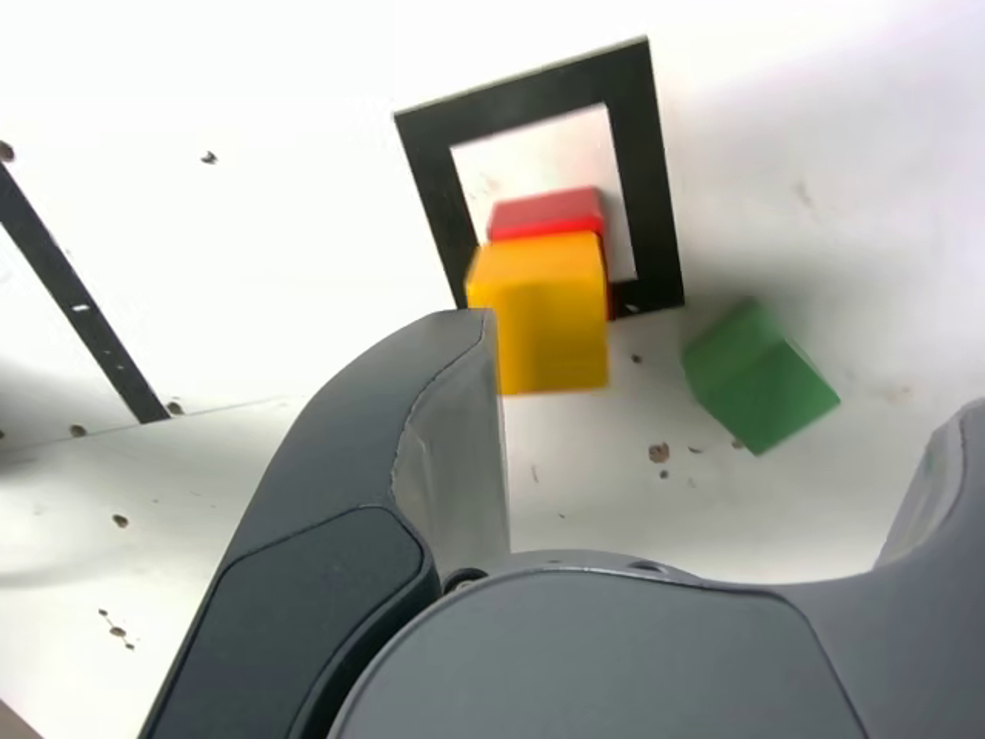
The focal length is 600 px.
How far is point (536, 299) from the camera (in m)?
0.177
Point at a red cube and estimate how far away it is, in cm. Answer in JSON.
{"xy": [547, 214], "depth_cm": 21.5}
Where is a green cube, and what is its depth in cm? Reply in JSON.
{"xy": [761, 373], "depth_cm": 22.8}
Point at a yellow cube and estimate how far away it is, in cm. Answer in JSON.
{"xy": [540, 311], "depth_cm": 17.9}
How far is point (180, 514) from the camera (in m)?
0.356
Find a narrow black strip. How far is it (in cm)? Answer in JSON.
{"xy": [68, 300], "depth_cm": 28.8}
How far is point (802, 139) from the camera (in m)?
0.222
